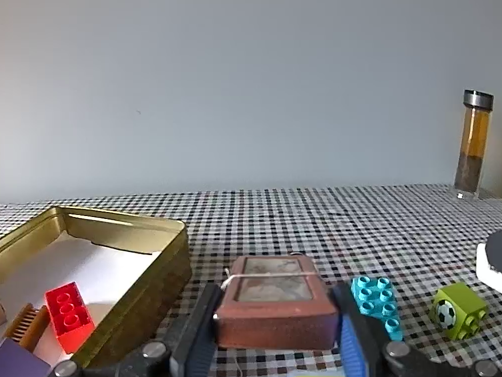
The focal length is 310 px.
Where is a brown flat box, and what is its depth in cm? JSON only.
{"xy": [273, 306], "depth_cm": 9.9}
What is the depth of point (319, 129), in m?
0.499
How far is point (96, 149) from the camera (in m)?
0.448
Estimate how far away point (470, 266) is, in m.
0.303
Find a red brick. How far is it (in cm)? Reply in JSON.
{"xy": [68, 315], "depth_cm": 18.0}
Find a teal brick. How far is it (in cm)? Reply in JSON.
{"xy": [376, 304], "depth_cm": 19.9}
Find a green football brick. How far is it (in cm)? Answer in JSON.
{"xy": [458, 313], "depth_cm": 19.9}
